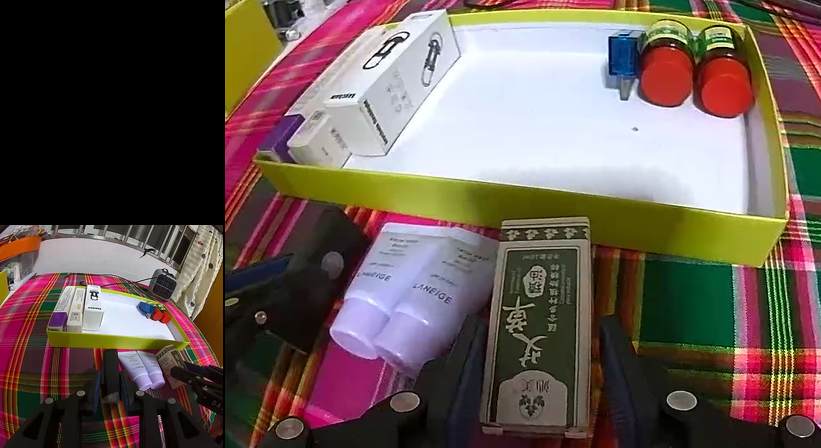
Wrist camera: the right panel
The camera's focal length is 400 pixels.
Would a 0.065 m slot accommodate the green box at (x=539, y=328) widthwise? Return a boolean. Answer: true
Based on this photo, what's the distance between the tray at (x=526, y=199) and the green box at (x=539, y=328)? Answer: Straight line: 0.054 m.
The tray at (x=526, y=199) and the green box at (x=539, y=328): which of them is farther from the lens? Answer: That would be the tray.
